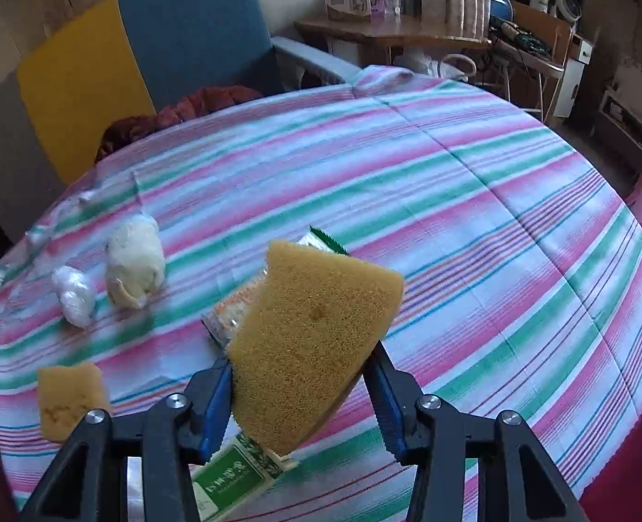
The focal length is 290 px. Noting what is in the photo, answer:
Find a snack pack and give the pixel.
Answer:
[234,312]

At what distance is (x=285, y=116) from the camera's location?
1.116 feet

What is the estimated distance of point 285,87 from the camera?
76.3 centimetres

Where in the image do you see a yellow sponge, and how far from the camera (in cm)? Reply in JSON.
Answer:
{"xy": [312, 345], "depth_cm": 9.5}

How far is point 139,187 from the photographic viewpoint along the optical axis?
0.915 feet

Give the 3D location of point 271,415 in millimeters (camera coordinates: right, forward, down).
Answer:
(-16, 87, 53)

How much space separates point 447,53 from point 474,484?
3.246 ft

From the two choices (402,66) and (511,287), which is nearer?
(511,287)

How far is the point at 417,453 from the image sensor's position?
0.06 m

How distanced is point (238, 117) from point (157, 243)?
0.740ft

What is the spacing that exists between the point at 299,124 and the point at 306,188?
123 millimetres

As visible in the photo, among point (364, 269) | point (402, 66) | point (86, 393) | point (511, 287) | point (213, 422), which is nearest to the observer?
point (213, 422)

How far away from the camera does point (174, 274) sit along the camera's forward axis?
0.21 metres

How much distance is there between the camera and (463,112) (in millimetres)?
333

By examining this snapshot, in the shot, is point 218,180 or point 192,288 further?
point 218,180

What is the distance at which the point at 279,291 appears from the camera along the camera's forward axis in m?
0.10

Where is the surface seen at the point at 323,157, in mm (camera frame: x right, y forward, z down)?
(4, 281, -106)

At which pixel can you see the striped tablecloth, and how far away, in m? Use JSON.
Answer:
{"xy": [491, 224], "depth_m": 0.220}

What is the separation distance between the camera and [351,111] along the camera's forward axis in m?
0.33

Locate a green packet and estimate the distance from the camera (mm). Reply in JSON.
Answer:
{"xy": [234, 481], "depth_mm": 105}

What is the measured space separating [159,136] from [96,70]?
54.5 centimetres
